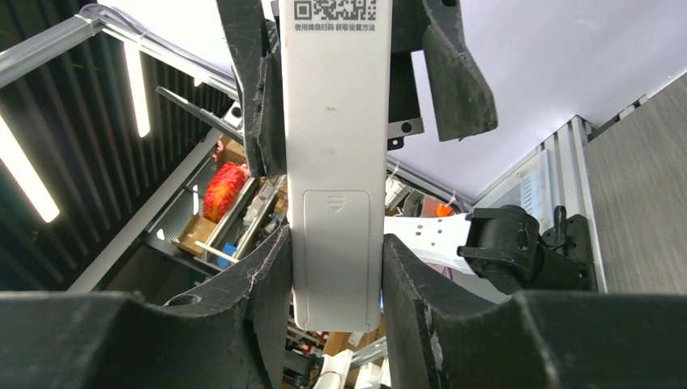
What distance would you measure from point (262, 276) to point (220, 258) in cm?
367.3

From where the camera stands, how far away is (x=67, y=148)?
2.786m

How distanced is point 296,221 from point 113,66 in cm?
330.1

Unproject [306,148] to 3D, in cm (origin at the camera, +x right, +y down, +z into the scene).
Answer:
(-1.3, -1.6, 11.8)

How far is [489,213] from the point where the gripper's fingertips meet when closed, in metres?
0.309

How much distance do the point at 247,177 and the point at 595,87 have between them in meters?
3.683

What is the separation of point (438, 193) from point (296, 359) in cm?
68.2

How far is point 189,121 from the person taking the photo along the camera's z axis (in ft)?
13.058

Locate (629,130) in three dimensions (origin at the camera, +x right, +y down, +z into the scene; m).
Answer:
(0.384, -0.089, 0.469)

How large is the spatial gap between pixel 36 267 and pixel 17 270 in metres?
0.153

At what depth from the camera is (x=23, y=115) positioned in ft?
7.693

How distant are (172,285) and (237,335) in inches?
171.64

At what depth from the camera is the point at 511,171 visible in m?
0.704

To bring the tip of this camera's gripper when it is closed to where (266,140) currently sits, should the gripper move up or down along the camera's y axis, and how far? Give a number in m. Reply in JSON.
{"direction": "up", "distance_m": 0.036}

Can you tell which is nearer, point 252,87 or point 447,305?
point 447,305

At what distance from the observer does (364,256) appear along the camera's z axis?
0.413ft

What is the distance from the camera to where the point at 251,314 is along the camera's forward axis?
0.234 feet

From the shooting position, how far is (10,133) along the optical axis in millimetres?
2184

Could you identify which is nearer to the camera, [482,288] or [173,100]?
[482,288]

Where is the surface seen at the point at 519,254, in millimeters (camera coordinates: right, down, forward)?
(186, 63, 372)

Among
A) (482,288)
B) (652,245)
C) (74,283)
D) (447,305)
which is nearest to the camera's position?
(447,305)

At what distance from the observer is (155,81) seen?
10.449ft

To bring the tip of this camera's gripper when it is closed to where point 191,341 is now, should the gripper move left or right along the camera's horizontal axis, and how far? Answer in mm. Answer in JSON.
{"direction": "left", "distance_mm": 19}

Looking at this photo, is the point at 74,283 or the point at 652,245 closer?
the point at 652,245

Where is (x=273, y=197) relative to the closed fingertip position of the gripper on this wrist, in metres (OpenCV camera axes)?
(-0.801, 0.001, 3.763)

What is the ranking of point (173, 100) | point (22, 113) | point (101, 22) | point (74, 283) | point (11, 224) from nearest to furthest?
point (173, 100), point (101, 22), point (22, 113), point (11, 224), point (74, 283)

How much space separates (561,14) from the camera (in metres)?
0.484
